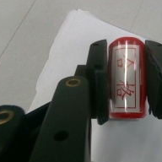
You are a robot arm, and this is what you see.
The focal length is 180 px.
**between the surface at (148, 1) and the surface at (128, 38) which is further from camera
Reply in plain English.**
The surface at (148, 1) is the more distant one.

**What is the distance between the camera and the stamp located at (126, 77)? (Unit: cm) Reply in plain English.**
About 10.0cm from the camera.

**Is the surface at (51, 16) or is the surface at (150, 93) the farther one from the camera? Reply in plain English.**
I think the surface at (51, 16).

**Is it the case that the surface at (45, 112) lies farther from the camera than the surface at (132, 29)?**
no

